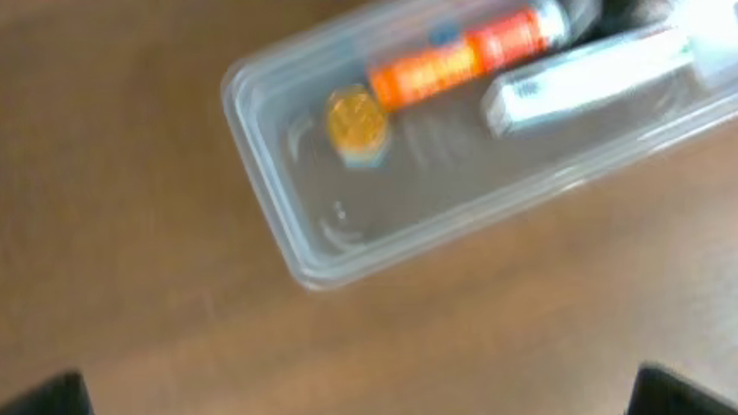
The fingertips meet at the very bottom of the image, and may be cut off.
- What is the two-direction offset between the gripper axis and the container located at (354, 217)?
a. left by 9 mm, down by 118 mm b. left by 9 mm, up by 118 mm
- a.
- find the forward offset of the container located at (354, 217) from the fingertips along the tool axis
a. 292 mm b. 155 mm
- a.
